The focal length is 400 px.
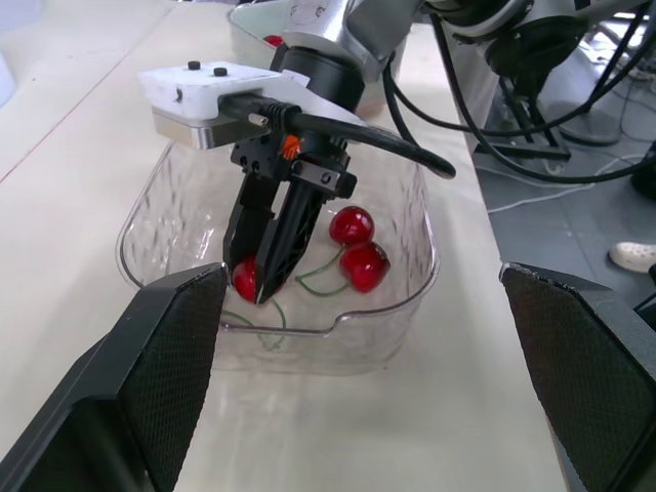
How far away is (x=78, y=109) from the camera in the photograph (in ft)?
1.313

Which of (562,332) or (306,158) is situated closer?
(562,332)

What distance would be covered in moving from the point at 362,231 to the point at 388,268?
3.2 centimetres

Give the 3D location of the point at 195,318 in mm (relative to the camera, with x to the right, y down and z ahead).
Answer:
(-26, 14, 79)

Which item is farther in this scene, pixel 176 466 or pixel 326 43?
pixel 326 43

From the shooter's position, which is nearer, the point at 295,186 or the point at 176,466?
the point at 176,466

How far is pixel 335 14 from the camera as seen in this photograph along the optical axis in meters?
0.199

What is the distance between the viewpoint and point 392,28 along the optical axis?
21.1 centimetres

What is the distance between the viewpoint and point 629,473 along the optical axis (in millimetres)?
62

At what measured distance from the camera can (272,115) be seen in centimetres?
15.9

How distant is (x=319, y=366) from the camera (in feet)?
0.729

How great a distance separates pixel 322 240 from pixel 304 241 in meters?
0.060

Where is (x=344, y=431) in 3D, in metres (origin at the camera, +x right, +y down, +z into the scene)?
(0.008, 0.093, 0.200)

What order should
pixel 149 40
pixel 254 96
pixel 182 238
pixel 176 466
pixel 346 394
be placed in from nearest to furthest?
pixel 176 466
pixel 254 96
pixel 346 394
pixel 182 238
pixel 149 40

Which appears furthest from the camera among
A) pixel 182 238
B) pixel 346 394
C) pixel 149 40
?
pixel 149 40

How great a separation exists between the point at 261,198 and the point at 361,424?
0.137 metres

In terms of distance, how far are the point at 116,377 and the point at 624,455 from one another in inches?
3.05

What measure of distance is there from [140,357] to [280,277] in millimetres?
173

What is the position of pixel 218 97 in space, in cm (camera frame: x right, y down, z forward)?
(-4.3, -5.8, 15.7)

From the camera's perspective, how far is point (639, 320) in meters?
0.067

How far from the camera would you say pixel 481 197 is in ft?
1.117

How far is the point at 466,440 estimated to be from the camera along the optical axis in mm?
200

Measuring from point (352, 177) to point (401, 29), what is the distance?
0.090 meters
